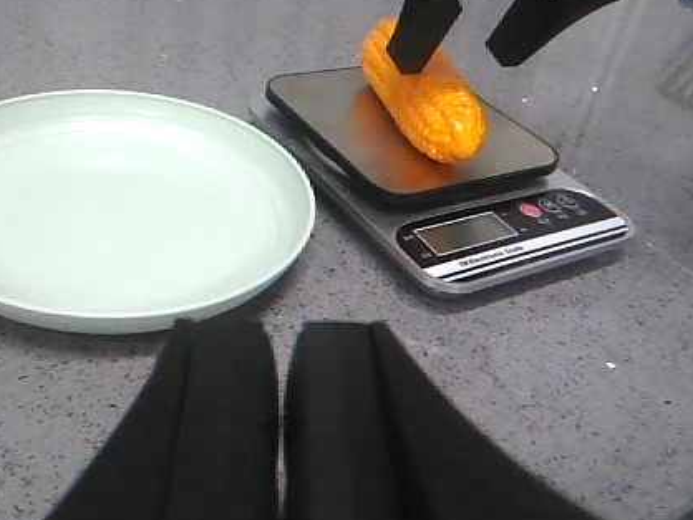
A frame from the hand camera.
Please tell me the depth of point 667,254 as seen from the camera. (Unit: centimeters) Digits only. 47.1
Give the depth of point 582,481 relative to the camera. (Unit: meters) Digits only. 0.331
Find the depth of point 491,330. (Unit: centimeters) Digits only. 39.2
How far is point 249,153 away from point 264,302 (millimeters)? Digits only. 113
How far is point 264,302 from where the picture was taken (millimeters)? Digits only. 380
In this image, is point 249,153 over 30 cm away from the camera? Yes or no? Yes.
